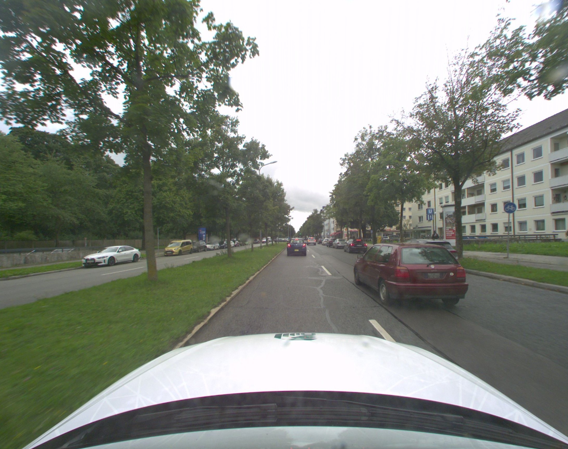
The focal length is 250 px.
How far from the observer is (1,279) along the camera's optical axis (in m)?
13.7

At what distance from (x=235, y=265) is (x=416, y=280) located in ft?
29.0

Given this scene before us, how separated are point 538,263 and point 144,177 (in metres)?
15.7

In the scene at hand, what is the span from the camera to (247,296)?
6611mm

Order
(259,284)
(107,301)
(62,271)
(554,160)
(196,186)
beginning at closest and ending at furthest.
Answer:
(107,301) < (259,284) < (196,186) < (62,271) < (554,160)

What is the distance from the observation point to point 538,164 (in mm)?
29987

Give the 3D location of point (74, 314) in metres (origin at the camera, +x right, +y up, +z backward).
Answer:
(-3.94, -1.67, -4.79)

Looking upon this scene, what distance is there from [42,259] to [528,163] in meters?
51.4

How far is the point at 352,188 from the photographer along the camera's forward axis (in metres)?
25.4

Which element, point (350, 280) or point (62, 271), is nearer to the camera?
point (350, 280)

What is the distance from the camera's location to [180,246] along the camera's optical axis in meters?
29.8

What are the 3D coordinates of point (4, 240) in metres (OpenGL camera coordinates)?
(-32.92, -1.94, -30.73)

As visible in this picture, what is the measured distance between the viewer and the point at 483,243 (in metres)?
21.1

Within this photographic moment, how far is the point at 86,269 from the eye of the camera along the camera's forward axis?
17.1 meters

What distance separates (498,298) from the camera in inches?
236

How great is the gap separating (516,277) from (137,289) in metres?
11.9

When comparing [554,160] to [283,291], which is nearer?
[283,291]

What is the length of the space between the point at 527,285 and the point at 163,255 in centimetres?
3121

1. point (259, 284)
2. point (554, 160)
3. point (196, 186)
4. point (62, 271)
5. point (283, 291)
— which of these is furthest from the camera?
point (554, 160)

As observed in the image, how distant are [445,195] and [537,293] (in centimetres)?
4884

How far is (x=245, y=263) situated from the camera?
43.8 ft

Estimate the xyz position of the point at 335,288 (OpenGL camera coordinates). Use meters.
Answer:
(1.52, -1.88, -7.34)

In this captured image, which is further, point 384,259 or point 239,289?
point 239,289
